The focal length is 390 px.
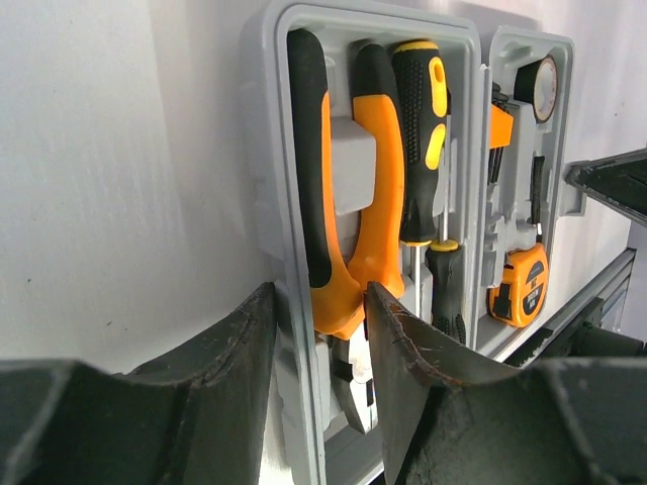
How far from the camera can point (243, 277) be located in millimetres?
144

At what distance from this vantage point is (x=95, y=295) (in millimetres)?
111

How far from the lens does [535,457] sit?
0.036m

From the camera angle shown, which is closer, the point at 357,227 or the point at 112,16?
the point at 112,16

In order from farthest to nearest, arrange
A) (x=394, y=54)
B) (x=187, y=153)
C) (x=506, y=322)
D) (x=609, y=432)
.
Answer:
(x=506, y=322) → (x=394, y=54) → (x=187, y=153) → (x=609, y=432)

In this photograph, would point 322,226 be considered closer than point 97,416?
No

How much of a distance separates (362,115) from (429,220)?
0.190 feet

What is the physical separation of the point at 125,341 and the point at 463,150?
16.6 cm

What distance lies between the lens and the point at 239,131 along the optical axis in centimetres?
13.1

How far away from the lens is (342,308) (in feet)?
0.479

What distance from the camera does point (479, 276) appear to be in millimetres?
223

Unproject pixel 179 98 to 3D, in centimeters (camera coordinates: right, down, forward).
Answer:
(-4.4, -4.3, 11.6)

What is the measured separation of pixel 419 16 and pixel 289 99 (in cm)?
7.4

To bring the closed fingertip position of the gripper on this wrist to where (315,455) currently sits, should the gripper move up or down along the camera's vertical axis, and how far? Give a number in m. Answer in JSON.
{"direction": "down", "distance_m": 0.065}

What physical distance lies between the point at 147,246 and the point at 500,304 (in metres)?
0.243

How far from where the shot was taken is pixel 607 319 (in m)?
0.603

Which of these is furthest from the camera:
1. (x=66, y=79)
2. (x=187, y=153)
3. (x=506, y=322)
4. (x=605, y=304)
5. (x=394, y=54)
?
(x=605, y=304)

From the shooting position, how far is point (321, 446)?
15.5cm

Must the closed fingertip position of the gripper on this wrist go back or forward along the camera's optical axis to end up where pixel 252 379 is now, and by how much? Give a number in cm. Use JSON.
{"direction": "back", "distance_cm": 5.5}

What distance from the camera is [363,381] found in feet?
0.553

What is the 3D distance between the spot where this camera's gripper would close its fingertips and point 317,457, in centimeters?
6.7

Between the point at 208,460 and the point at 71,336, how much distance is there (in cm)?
6.6

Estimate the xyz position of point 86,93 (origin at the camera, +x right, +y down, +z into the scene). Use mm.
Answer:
(-62, -38, 100)

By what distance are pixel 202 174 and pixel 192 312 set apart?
46mm

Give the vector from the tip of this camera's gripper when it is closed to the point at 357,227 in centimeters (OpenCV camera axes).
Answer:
(1.6, -2.5, 2.1)

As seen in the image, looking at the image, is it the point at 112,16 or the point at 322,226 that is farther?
the point at 322,226

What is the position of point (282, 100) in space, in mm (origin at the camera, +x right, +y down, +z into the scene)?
(-13, -41, 113)
